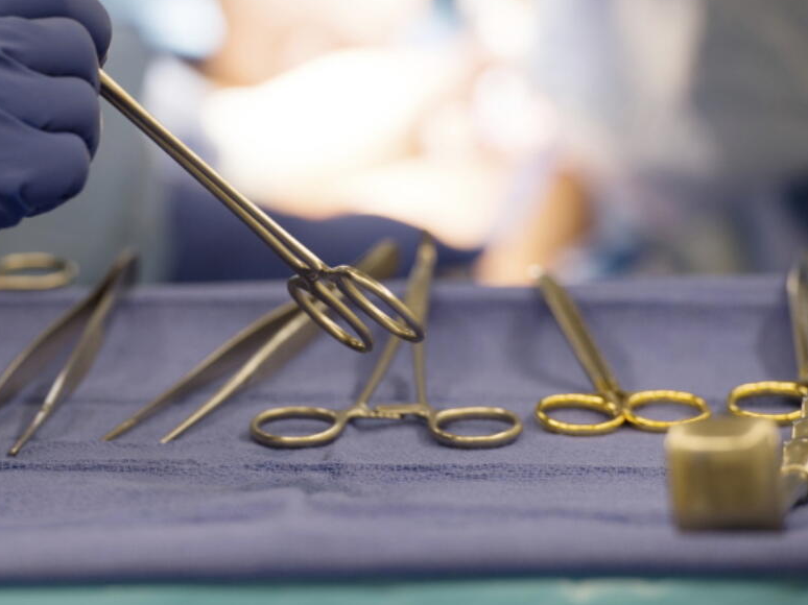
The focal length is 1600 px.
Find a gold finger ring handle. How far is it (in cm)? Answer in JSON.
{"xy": [664, 398], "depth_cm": 56.6}
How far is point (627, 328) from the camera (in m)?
0.62
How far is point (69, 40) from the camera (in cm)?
52.1
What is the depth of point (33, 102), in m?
0.51
